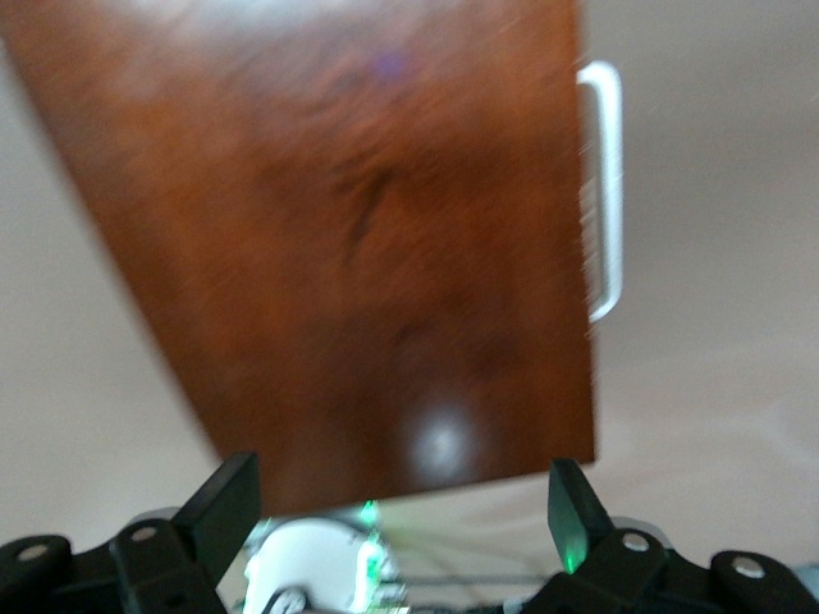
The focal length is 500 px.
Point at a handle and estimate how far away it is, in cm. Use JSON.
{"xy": [598, 76], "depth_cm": 41.9}
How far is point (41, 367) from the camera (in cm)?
55.0
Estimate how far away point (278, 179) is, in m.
0.250
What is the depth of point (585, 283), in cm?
28.1
